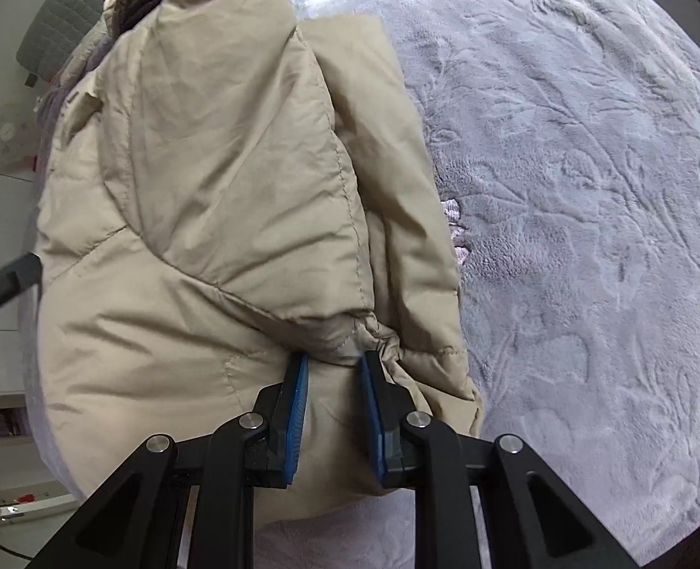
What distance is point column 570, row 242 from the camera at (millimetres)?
118

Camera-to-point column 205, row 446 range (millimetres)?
69

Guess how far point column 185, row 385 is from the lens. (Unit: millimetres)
114

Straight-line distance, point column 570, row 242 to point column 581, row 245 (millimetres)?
6

